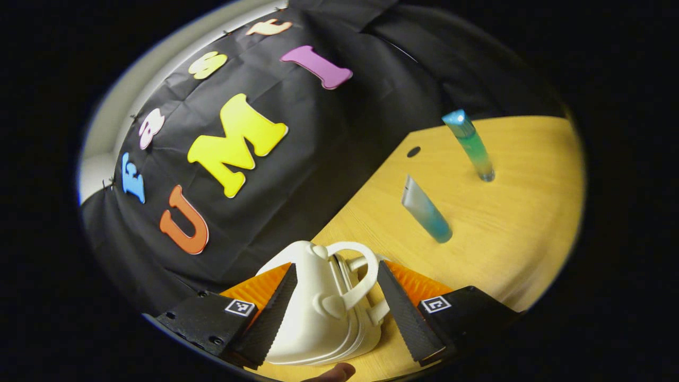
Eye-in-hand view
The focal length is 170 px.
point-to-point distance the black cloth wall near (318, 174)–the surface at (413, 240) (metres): 0.383
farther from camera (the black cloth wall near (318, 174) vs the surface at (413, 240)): black cloth wall near (318, 174)
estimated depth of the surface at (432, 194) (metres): 0.316
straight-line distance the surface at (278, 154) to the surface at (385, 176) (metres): 0.355
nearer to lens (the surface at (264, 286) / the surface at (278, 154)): surface at (264, 286)
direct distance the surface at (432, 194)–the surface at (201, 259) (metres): 0.892
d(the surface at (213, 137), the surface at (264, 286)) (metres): 0.602
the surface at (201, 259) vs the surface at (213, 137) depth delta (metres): 0.070
